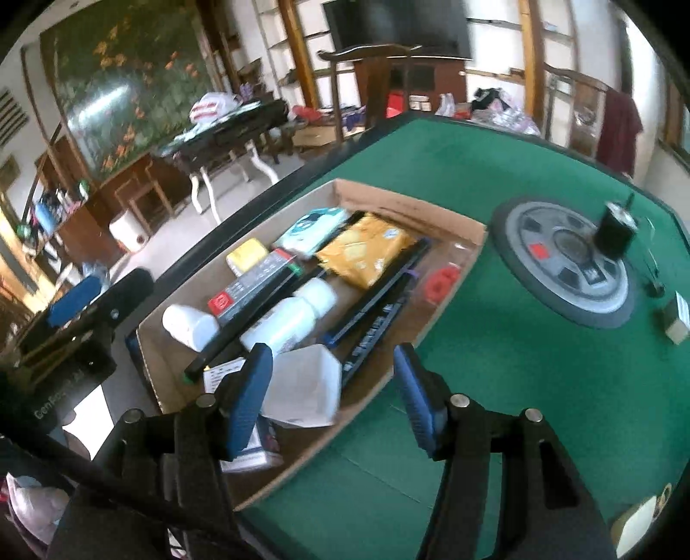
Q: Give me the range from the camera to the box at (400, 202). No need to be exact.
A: Roughly 271 mm.
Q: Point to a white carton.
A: (301, 387)
